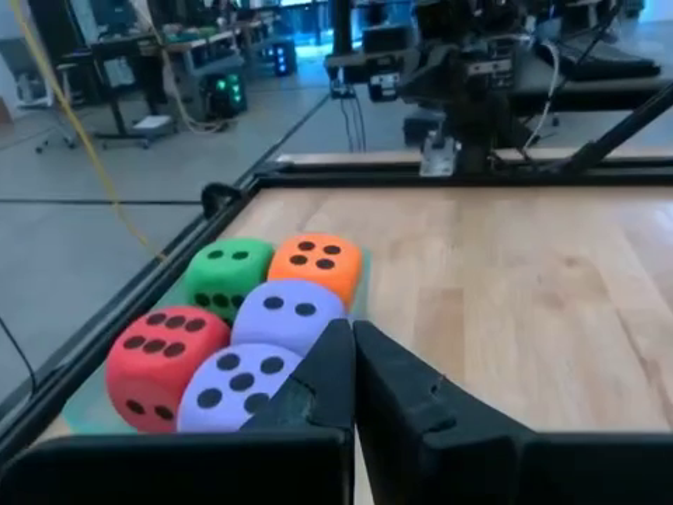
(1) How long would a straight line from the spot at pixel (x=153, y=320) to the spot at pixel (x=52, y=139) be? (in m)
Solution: 5.324
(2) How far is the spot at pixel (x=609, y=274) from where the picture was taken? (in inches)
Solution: 19.6
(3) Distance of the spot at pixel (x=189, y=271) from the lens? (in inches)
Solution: 16.8
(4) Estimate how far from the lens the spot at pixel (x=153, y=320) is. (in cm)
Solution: 35.9
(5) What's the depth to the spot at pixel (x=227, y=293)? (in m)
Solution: 0.411
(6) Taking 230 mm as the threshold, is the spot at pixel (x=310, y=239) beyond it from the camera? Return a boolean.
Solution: true
